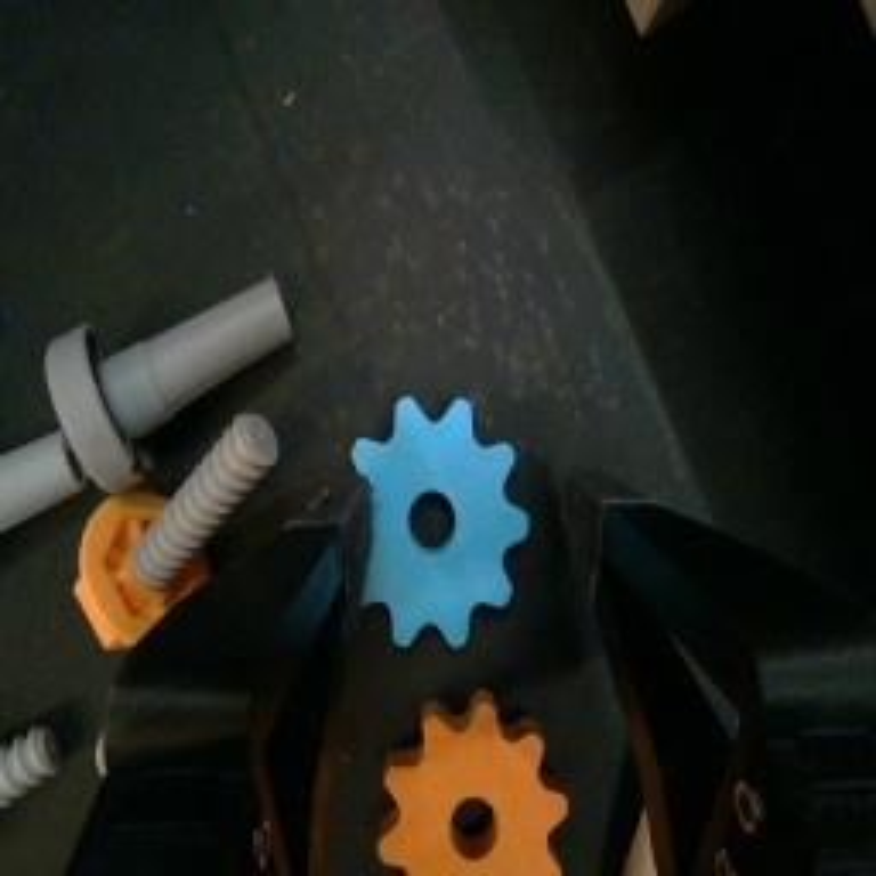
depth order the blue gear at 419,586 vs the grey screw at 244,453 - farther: the blue gear
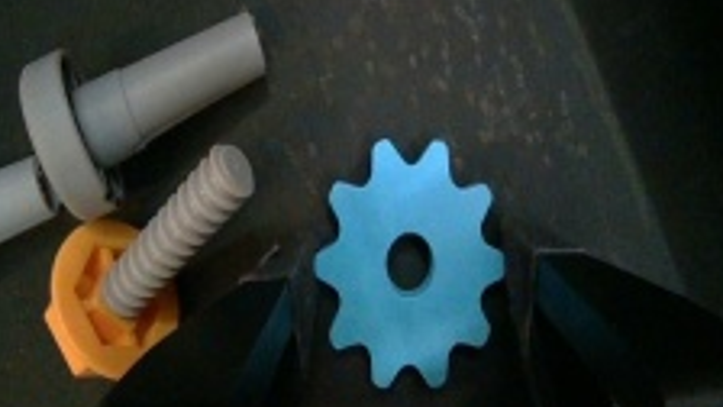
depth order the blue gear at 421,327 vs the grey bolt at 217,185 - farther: the blue gear
